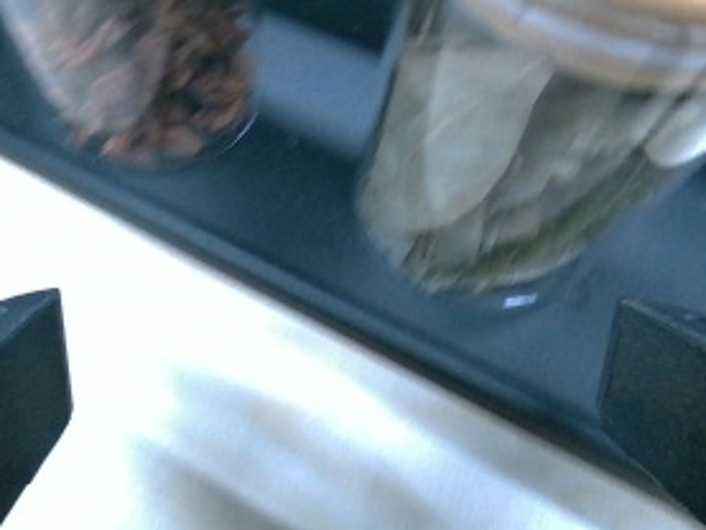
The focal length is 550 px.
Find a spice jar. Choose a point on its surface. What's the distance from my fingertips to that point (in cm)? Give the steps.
Where the fingertips would meet: pixel (325, 315), depth ≈ 11.2 cm
Spice jar: pixel (126, 34), depth ≈ 12.3 cm
Forward = object depth - fingertip depth = 12.3 - 11.2 = 1.1 cm
Right of the fingertips ≈ -4.4 cm
Down from the fingertips ≈ -6.2 cm
Total distance = √(forward² + right² + down²) = √(1.1² + (-4.4)² + (-6.2)²) = 7.7 cm
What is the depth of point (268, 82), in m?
0.17
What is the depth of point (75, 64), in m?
0.13
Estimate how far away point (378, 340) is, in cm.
13.6
